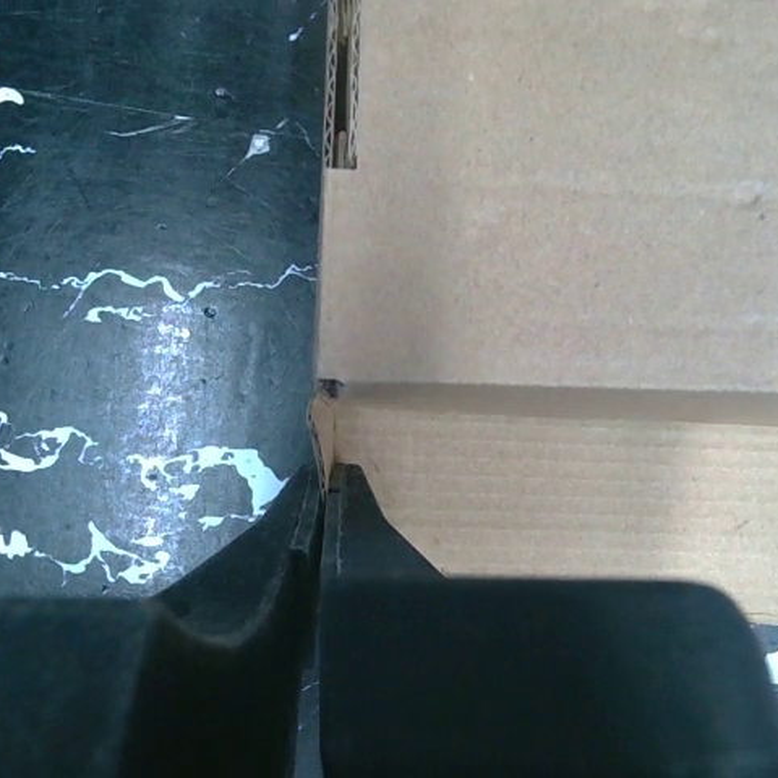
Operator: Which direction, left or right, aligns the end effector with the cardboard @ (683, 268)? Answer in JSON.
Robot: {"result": "right"}
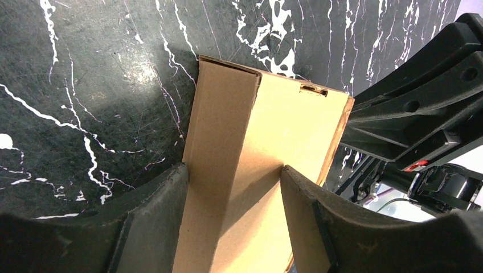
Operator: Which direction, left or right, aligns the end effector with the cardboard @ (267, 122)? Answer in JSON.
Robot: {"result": "right"}
